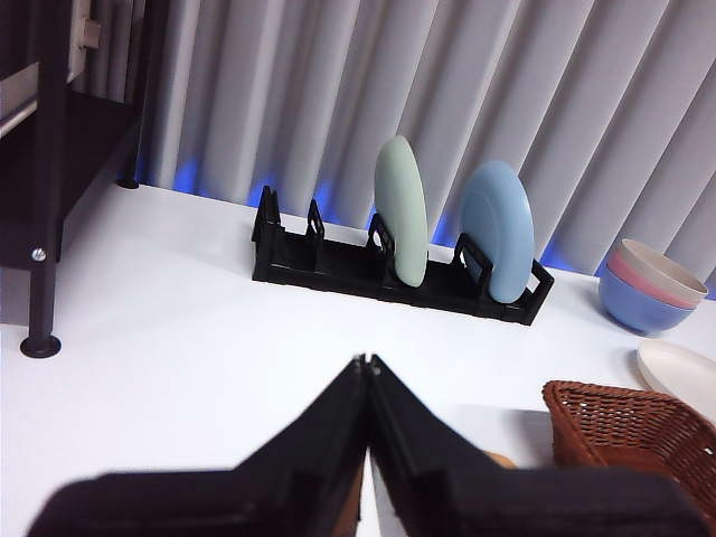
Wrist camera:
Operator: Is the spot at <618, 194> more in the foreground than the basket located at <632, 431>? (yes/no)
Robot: no
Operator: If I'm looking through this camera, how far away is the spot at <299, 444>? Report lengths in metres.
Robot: ~0.085 m
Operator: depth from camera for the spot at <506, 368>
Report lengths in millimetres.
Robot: ~616 mm
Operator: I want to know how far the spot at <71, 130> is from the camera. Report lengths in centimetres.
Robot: ~53.3 cm
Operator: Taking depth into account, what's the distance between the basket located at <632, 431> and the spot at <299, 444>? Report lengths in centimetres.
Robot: ~52.7 cm
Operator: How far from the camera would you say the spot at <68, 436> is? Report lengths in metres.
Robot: ~0.350 m
